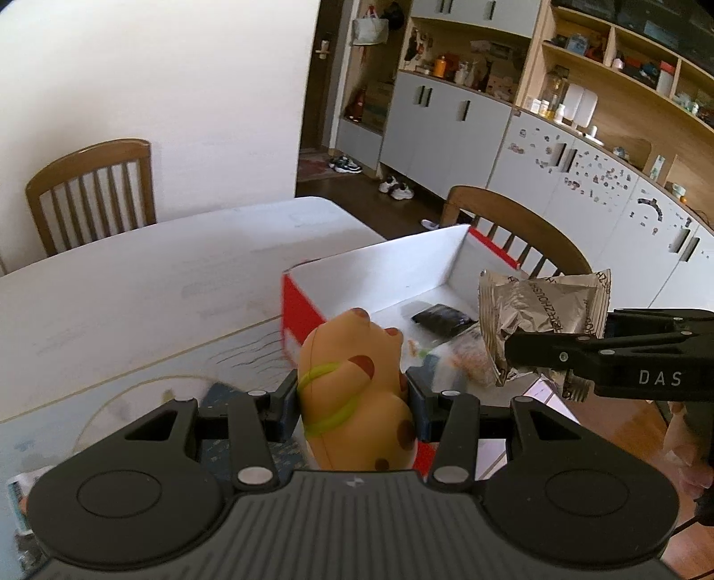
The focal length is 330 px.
Q1. Report the depth value at the spot at pixel (362, 335).
A1. The depth at the spot at pixel (362, 335) is 12.8 centimeters.

Q2. Which lies at the greater depth: the spot at pixel (231, 344) or the spot at pixel (570, 312)?
A2. Ranking the spot at pixel (231, 344) and the spot at pixel (570, 312) by depth, the farther comes out as the spot at pixel (231, 344).

Q3. Depth to the spot at pixel (521, 391), please.
A3. As far as I can tell, the spot at pixel (521, 391) is 35.8 centimeters from the camera.

Q4. Tell me the distance from the viewpoint to the spot at pixel (410, 104).
A4. The spot at pixel (410, 104) appears at a camera distance of 212.6 centimeters.

Q5. Depth comparison between the spot at pixel (179, 156) and the spot at pixel (377, 16): which is farther?
A5. Between the spot at pixel (179, 156) and the spot at pixel (377, 16), the one lying at greater depth is the spot at pixel (377, 16).

